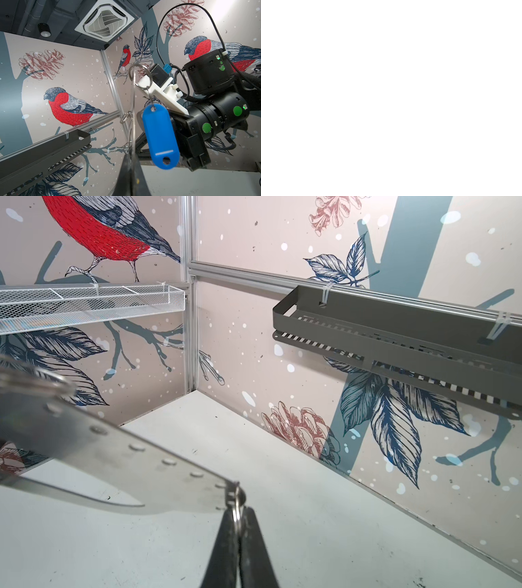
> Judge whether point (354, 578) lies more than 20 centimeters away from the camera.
Yes
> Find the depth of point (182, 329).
81.5 centimeters
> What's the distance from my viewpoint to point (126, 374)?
69.9 centimeters
